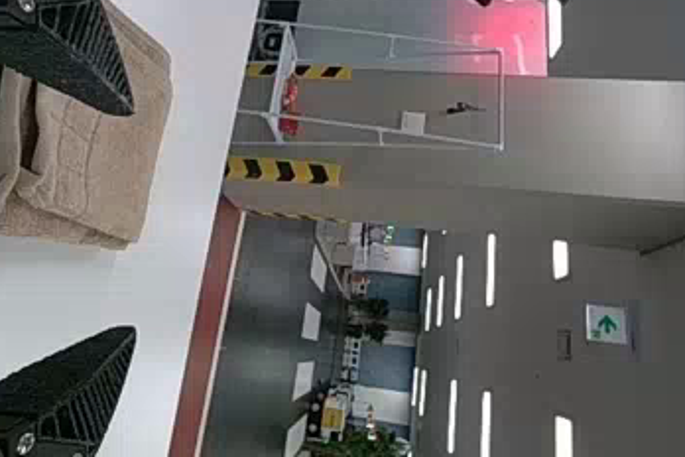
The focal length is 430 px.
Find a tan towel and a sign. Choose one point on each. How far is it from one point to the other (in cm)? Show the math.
Tan towel: at (52, 162), depth ≈ 28.2 cm
Sign: at (605, 316), depth ≈ 274.7 cm
Gap across the image ≈ 222.7 cm
Depth gap = 274.7 − 28.2 = 246.5 cm
Straight-line distance = √(gap across the image² + depth gap²) = √(222.7² + 246.5²) = 332.2 cm
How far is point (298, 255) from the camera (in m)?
5.625
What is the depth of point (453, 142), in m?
2.248
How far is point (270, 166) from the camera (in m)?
2.400
